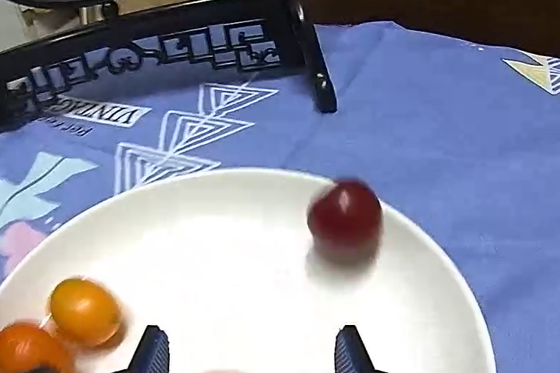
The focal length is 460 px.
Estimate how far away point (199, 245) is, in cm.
27.0
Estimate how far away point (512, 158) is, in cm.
29.9
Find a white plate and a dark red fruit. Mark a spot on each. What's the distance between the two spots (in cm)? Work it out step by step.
White plate: pixel (236, 251), depth ≈ 26.4 cm
Dark red fruit: pixel (345, 216), depth ≈ 22.4 cm
Difference across the image ≈ 5.9 cm
Depth difference = 26.4 - 22.4 = 4.0 cm
Straight-line distance = sqrt(difference across the image^2 + depth difference^2) = sqrt(5.9^2 + 4.0^2) = 7.1 cm
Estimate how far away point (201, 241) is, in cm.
27.1
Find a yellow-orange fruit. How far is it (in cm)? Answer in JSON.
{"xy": [85, 311], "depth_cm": 21.2}
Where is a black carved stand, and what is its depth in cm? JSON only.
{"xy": [133, 66], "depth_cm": 42.8}
